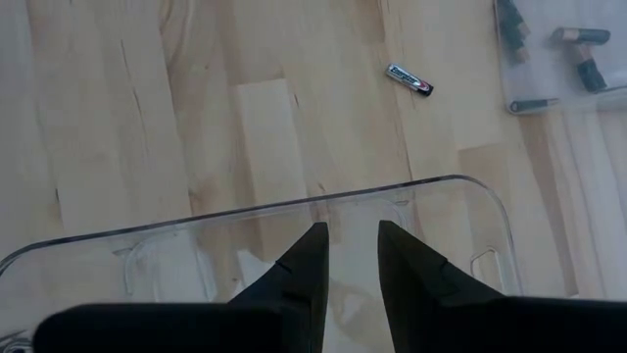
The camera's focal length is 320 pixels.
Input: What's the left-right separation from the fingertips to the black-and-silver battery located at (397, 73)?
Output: Right: 57 mm.
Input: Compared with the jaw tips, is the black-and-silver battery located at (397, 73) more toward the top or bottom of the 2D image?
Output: Top.
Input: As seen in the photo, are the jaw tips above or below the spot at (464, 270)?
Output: Above.
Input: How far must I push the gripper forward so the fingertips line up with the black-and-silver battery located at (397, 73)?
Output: 190 mm.
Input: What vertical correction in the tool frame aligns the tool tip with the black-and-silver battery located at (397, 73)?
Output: Up: 44 mm.
